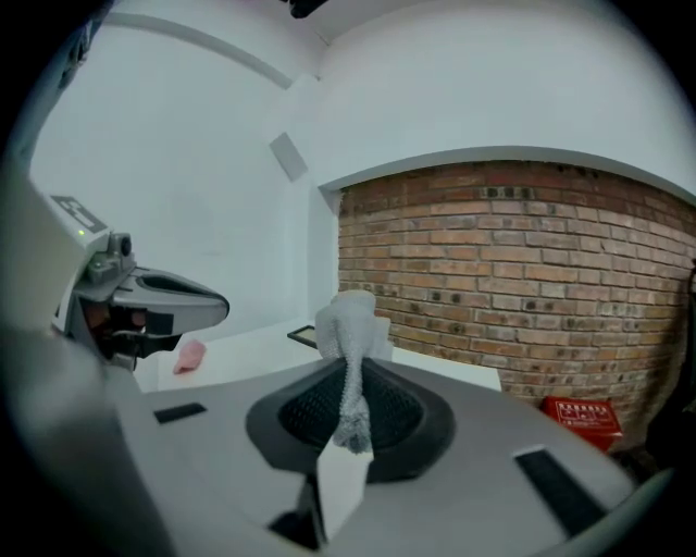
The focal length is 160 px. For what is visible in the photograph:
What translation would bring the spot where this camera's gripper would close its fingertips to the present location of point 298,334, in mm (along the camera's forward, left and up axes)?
(467, 185, -158)

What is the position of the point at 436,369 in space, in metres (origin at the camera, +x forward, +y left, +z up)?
(0.374, -0.230, -0.245)

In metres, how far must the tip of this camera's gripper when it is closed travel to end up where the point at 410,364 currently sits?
0.39

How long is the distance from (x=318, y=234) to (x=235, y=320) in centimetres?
55.6

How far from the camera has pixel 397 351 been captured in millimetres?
478

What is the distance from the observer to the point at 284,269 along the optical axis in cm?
81.3

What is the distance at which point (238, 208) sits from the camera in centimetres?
60.4

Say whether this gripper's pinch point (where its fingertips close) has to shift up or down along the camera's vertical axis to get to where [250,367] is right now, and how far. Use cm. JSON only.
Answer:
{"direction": "down", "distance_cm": 18.3}

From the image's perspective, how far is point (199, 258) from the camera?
494mm

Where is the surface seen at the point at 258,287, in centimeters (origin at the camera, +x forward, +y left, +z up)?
(69.9, 42.6, -4.7)

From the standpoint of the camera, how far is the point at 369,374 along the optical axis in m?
0.09

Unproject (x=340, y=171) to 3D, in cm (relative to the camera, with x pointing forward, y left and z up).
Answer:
(67.8, 4.4, 49.1)

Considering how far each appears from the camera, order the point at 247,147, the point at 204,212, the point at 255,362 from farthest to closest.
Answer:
the point at 247,147 > the point at 204,212 > the point at 255,362

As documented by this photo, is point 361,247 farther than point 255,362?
Yes

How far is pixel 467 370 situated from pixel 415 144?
0.76 metres

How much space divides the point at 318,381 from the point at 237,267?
729mm

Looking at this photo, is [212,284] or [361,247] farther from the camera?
[361,247]

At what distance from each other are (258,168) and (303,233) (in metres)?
0.40

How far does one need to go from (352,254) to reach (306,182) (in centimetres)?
44.0

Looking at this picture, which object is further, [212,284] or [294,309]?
[294,309]

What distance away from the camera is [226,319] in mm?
580

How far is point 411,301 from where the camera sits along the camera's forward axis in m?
0.68

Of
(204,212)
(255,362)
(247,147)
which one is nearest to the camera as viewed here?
(255,362)

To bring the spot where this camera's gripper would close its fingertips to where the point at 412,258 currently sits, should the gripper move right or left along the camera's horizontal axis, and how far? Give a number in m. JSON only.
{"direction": "right", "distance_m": 0.271}

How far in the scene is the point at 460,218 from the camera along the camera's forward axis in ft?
1.79

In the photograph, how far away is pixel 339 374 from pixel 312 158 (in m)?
0.95

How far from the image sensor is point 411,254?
0.67 meters
